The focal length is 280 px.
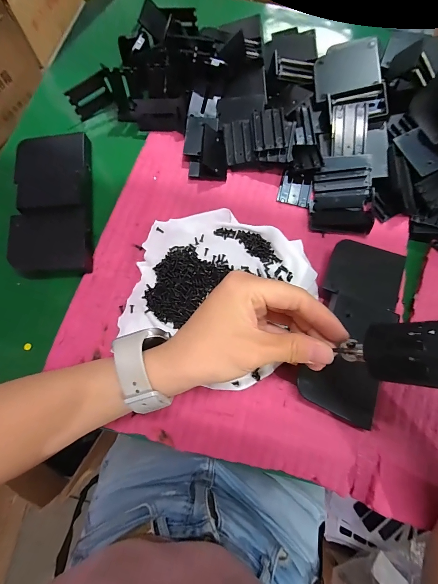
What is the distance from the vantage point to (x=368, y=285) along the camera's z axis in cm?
32.3

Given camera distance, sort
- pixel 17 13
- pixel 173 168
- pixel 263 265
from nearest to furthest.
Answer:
pixel 263 265
pixel 173 168
pixel 17 13

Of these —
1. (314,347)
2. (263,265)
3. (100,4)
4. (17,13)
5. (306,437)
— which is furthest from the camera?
(17,13)

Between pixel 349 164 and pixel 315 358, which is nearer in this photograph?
pixel 315 358

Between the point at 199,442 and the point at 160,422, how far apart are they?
0.04 m

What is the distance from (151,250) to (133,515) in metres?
0.33

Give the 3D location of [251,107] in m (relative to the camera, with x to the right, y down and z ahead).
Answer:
(0.038, -0.214, 0.329)

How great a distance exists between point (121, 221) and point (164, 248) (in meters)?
0.06

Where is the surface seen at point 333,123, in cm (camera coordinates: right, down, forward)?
(12.7, -18.8, 31.6)

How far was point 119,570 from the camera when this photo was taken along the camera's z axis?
24.8 centimetres

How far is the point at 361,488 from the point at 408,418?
0.245 ft

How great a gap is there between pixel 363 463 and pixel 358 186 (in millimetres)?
268

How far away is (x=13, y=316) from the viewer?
0.38 m

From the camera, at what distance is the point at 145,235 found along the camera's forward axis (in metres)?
0.30

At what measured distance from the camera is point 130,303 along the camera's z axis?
10.97 inches

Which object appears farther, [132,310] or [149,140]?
[149,140]

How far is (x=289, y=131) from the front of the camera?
12.25 inches

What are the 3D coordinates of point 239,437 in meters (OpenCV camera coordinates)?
(0.018, 0.127, 0.249)

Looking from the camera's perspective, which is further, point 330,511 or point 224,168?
point 330,511

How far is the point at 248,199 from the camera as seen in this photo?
0.32 metres

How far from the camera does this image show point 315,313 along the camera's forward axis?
7.54 inches

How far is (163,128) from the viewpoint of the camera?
1.120 ft

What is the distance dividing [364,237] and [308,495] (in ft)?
1.28
